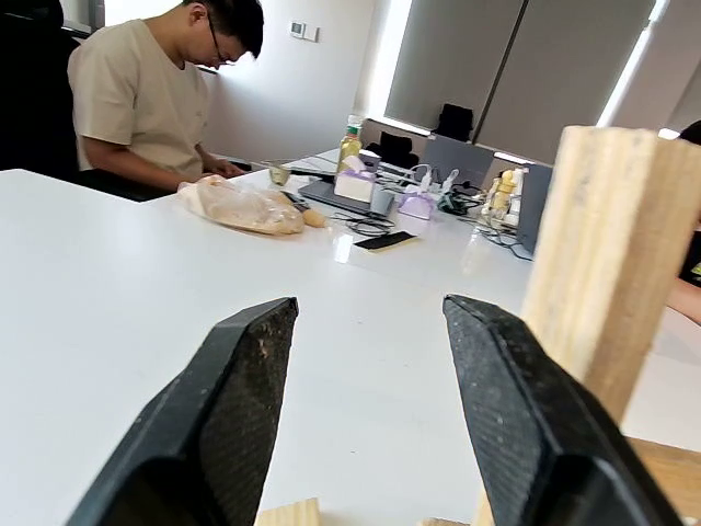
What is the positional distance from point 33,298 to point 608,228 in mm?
405

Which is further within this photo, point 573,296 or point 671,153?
point 573,296

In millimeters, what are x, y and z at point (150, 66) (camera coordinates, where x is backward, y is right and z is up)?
(-864, -549, 569)

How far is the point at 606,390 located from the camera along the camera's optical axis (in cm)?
9.4

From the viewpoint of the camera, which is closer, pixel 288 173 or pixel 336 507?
pixel 336 507

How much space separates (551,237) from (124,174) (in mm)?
1086

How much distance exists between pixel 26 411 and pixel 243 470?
0.235 meters

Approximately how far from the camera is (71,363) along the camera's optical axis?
0.799 ft

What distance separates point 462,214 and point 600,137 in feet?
3.770

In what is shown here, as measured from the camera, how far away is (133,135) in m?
0.904

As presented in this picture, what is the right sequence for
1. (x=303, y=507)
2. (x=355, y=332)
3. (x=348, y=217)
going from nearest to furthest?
(x=303, y=507) < (x=355, y=332) < (x=348, y=217)

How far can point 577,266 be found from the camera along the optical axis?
9.5 cm

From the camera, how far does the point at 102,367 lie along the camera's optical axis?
248 mm

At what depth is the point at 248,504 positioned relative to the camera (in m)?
0.065

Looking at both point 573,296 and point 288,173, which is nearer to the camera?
point 573,296

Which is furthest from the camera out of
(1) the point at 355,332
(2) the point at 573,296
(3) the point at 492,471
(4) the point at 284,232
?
(4) the point at 284,232

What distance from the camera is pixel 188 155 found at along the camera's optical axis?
1.044 metres

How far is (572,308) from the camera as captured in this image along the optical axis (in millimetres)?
97

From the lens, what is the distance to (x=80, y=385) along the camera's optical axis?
23.0 cm

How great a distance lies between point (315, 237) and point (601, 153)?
1.801 feet

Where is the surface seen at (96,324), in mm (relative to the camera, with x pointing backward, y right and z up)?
(-283, -225, -34)

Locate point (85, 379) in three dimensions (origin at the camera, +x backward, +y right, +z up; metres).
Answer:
(-0.235, -0.194, -0.067)

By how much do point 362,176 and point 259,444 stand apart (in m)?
0.830
